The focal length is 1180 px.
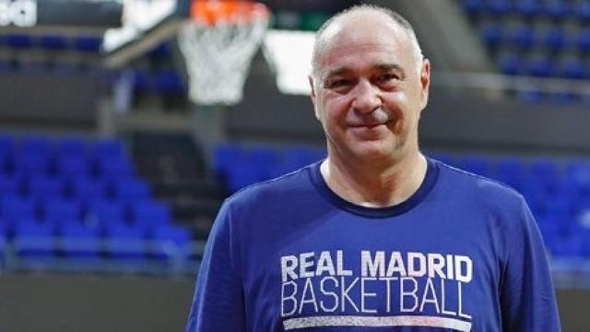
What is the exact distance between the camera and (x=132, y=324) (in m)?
5.68

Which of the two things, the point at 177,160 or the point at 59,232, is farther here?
the point at 177,160

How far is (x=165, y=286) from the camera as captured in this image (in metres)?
5.73

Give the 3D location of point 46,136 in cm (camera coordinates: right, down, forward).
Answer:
(-273, -33, 1300)

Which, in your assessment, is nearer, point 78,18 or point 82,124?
point 78,18

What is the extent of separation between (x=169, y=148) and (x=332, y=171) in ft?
36.2

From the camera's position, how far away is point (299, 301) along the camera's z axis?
1.86 m

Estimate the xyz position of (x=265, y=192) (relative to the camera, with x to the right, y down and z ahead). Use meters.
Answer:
(-0.05, 0.04, 1.99)

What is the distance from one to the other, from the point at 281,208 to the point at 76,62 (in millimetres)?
12089

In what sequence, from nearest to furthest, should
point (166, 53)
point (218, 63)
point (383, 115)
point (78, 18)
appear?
point (383, 115), point (78, 18), point (218, 63), point (166, 53)

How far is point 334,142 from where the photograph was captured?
6.24ft

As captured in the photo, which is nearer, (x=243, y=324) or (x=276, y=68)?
(x=243, y=324)

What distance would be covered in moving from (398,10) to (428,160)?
12679mm

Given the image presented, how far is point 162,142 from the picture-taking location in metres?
13.0

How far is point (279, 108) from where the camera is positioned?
13523mm

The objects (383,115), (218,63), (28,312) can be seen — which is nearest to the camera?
(383,115)

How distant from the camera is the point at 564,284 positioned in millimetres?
9234

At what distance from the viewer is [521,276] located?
1913 millimetres

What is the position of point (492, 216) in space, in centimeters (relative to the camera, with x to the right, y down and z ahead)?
(32, 8, 193)

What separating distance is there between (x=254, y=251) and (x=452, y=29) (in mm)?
13228

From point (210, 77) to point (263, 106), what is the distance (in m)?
2.21

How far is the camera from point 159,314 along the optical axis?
561 centimetres

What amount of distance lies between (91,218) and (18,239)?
120 cm
